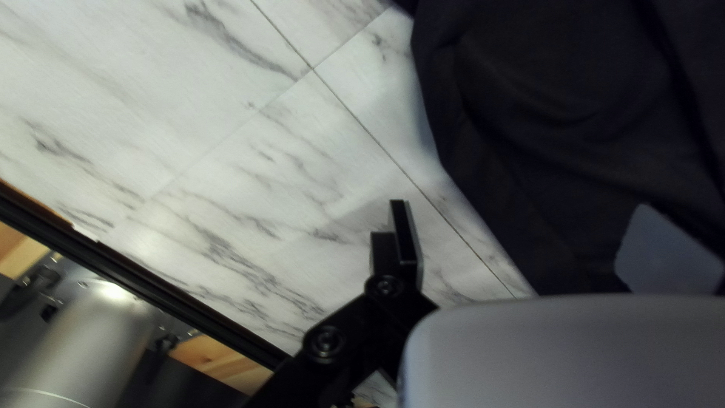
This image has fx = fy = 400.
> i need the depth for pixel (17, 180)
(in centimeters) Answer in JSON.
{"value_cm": 32.5}
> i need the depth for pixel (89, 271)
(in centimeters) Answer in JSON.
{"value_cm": 39.2}
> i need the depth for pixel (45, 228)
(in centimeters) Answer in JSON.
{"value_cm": 35.4}
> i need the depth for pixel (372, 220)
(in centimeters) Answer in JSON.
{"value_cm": 31.9}
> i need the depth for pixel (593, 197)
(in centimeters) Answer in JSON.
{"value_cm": 27.3}
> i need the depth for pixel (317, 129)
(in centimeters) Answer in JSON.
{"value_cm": 26.5}
